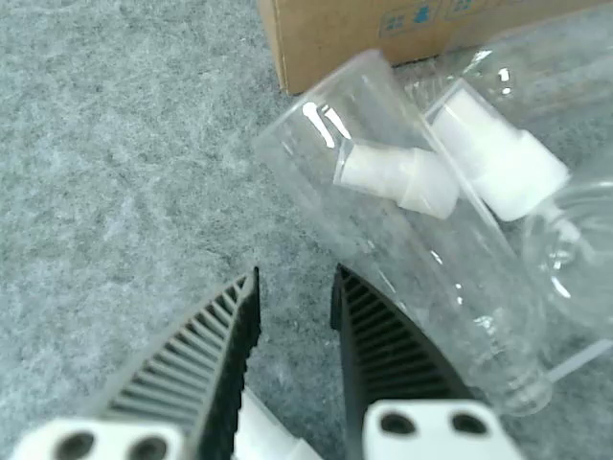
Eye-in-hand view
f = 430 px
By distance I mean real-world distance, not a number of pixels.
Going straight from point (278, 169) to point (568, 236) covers 10 cm.
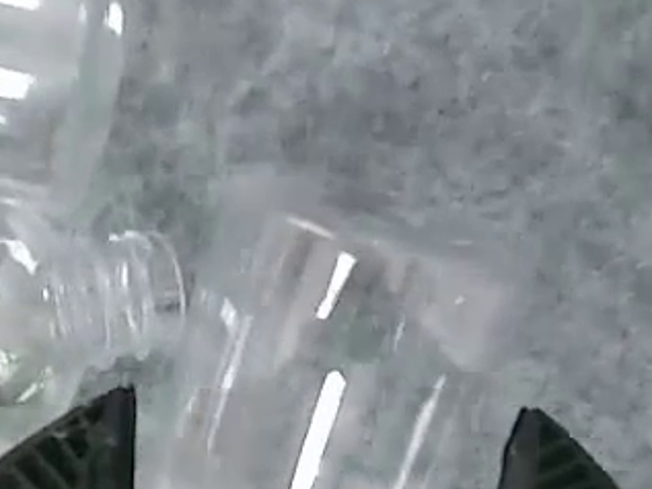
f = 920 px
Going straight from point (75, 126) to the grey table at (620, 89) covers 8 cm.
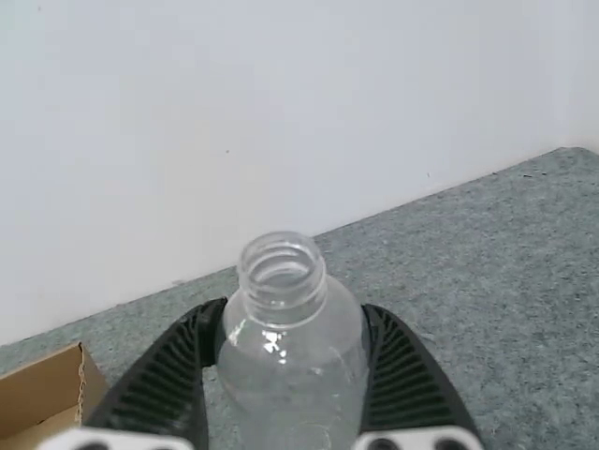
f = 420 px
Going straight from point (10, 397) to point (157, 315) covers 15 cm.
